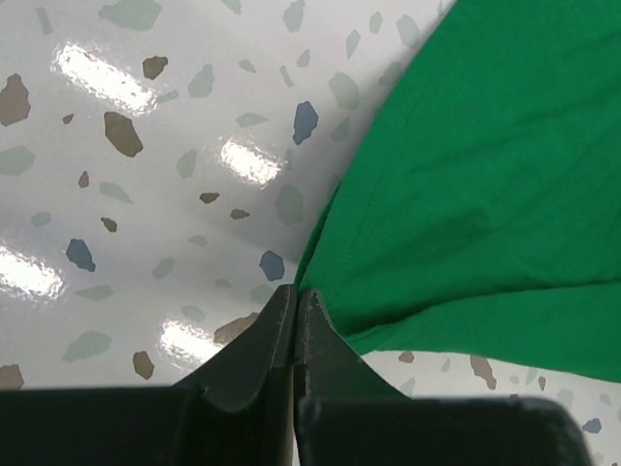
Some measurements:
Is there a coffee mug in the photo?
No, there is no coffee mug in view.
What's the spatial distance between the cloth at (x=530, y=146) and pixel (x=377, y=143)? A rough figure will do.
100mm
If you stretched a string from pixel (x=405, y=104) straight to pixel (x=115, y=46), how long would it be? A rough figure will do.
142mm
Which one's nearer, pixel (x=115, y=46) or pixel (x=395, y=233)?
pixel (x=115, y=46)
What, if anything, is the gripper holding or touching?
The gripper's tips are at the corner of a piece of green fabric, seemingly pinching it.
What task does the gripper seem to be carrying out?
Grasping or folding a cloth
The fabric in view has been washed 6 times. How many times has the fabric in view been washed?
6 times
